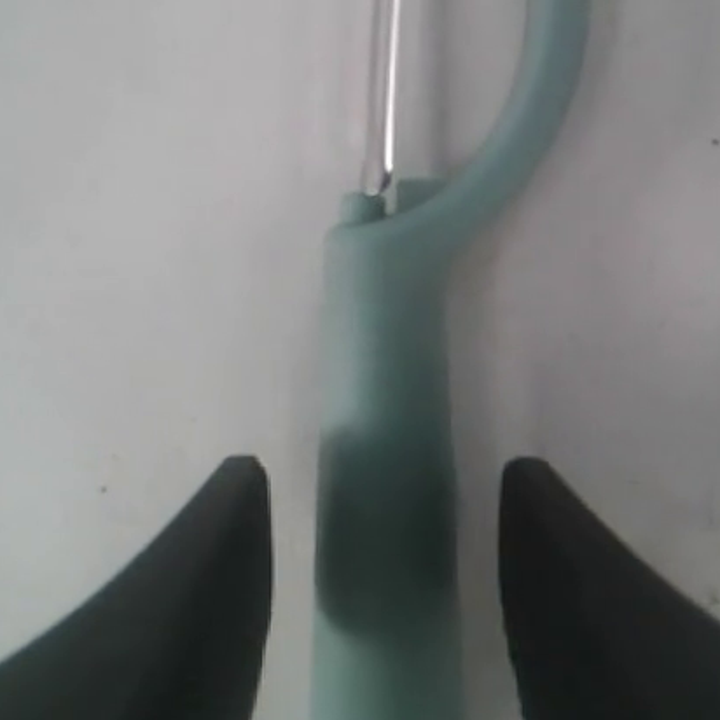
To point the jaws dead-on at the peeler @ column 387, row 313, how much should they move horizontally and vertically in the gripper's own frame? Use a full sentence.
It's 0.2 centimeters right and 2.8 centimeters up in the gripper's frame.
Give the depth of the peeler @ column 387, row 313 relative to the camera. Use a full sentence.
Seen from the camera, the peeler @ column 387, row 313 lies at a depth of 11.9 centimeters.
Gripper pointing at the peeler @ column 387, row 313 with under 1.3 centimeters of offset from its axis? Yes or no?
No.
